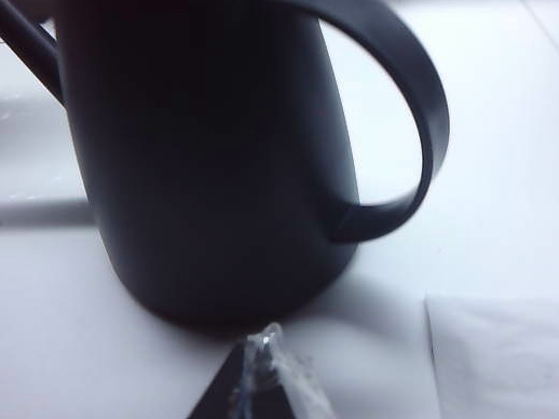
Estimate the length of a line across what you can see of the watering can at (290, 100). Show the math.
True size ≈ 15.0 cm
Endpoints: (70, 125), (441, 84)
Size in pixels = √((441 - 70)² + (125 - 84)²) = 373 px
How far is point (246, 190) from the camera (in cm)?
19.7
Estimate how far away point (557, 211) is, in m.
0.275
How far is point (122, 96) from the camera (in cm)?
17.9
